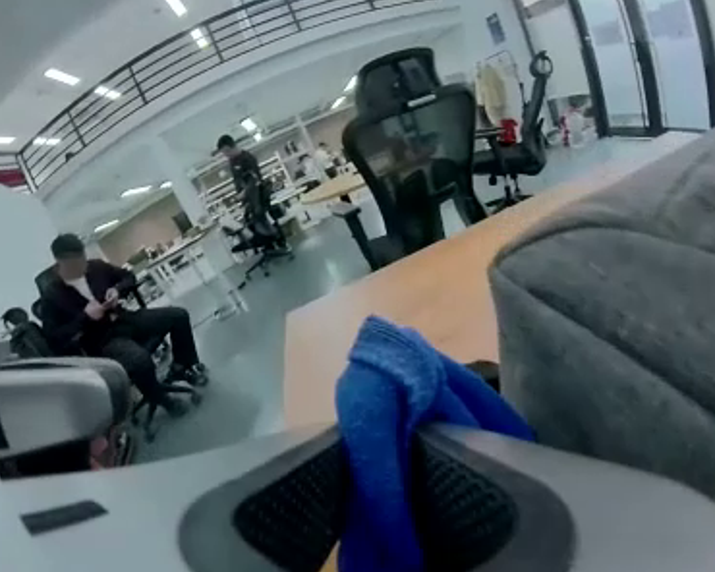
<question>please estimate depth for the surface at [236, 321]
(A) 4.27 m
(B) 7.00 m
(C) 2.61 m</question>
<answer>C</answer>
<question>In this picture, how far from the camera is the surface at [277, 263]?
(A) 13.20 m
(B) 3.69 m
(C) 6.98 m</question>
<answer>B</answer>
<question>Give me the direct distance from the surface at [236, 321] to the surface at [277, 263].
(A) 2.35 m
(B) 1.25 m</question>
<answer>B</answer>
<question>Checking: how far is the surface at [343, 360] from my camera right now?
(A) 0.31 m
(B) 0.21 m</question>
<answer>A</answer>
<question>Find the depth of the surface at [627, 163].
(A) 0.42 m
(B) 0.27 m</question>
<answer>A</answer>
